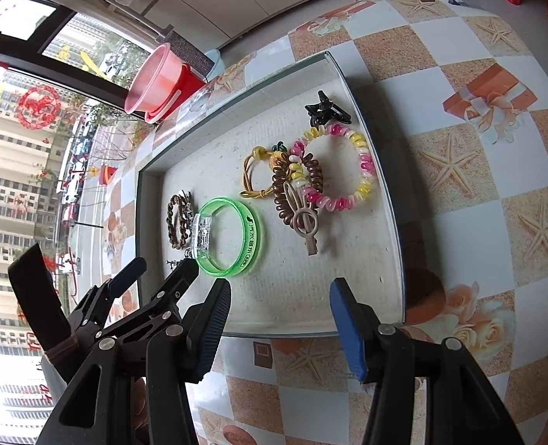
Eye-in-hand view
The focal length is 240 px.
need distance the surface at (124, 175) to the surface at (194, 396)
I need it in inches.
16.2 in
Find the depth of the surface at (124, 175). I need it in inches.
16.0 in
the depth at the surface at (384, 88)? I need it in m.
0.163 m
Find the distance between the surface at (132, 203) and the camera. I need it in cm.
37.2 cm
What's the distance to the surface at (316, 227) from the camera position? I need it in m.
0.162 m
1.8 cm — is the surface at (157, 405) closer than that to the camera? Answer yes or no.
No
